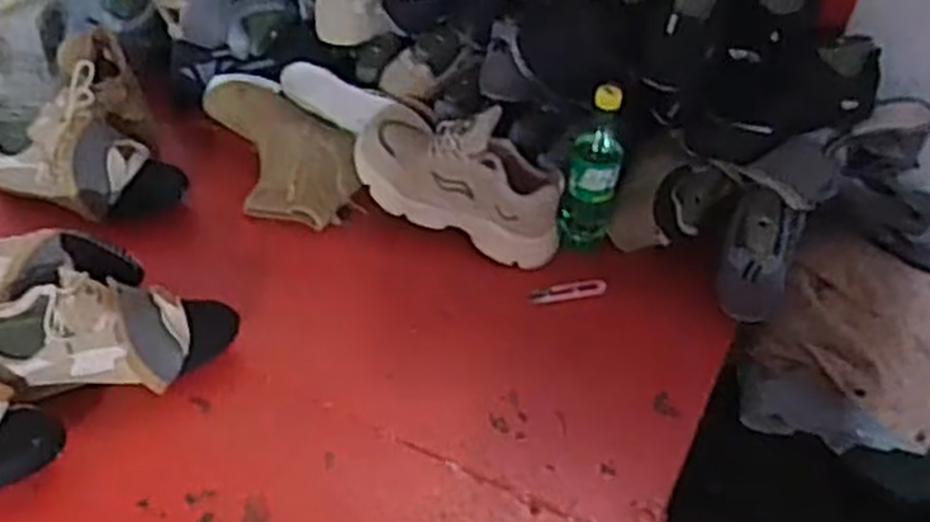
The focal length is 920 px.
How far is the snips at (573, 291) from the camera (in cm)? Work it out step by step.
Opposite edges: (529, 297), (607, 285)
Physical span across the view ≈ 9.7 cm
Span in pixels = √((607 - 529)² + (297 - 285)²) = 79 px
Distance from the camera = focal length · physical span / span in pixels = 920 · 9.7 / 79 = 113.0 cm
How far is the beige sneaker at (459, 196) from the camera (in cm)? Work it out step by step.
Opposite edges: (355, 143), (558, 235)
Physical span across the view ≈ 28.6 cm
Span in pixels = √((558 - 355)² + (235 - 143)²) = 223 px
Distance from the camera = focal length · physical span / span in pixels = 920 · 28.6 / 223 = 118.0 cm
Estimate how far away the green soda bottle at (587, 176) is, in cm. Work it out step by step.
Opposite edges: (613, 83), (576, 249)
Physical span across the view ≈ 21.0 cm
Span in pixels = √((613 - 576)² + (249 - 83)²) = 170 px
Distance from the camera = focal length · physical span / span in pixels = 920 · 21.0 / 170 = 113.6 cm
